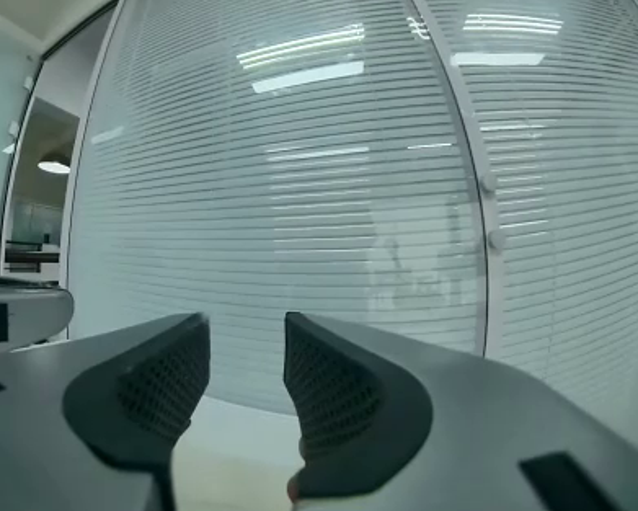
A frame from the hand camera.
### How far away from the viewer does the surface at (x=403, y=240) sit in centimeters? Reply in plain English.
Along the camera's viewing axis, the surface at (x=403, y=240) is 45.1 cm out.

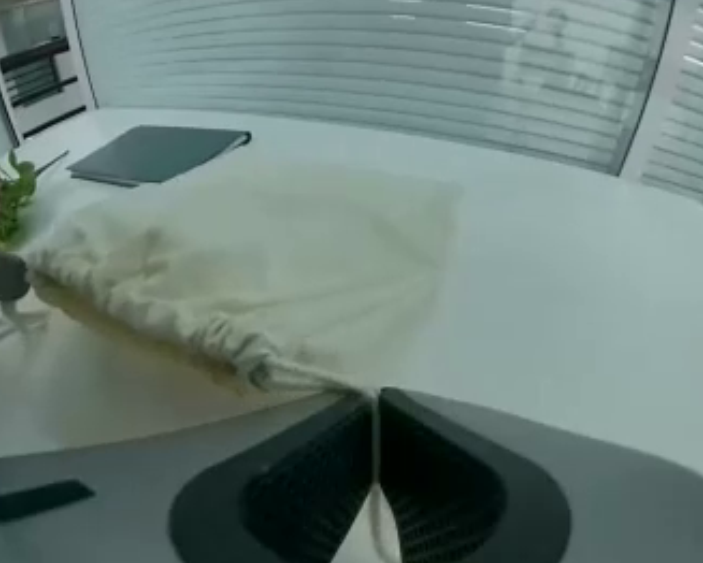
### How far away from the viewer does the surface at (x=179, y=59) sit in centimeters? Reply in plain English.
Along the camera's viewing axis, the surface at (x=179, y=59) is 46.4 cm out.

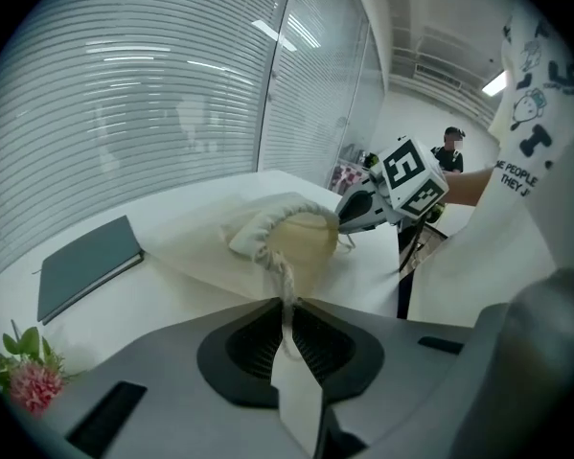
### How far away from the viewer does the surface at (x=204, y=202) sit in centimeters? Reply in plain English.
Along the camera's viewing axis, the surface at (x=204, y=202) is 31.7 cm out.

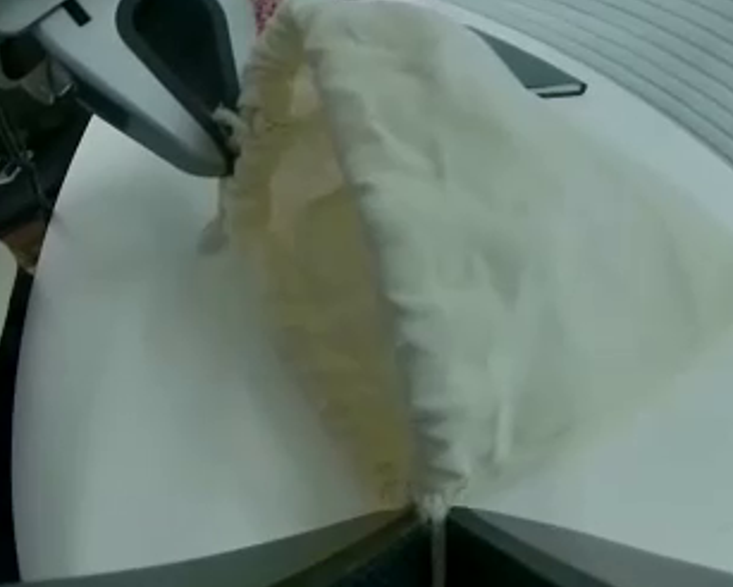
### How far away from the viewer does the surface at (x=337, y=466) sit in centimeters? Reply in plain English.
Along the camera's viewing axis, the surface at (x=337, y=466) is 13.3 cm out.

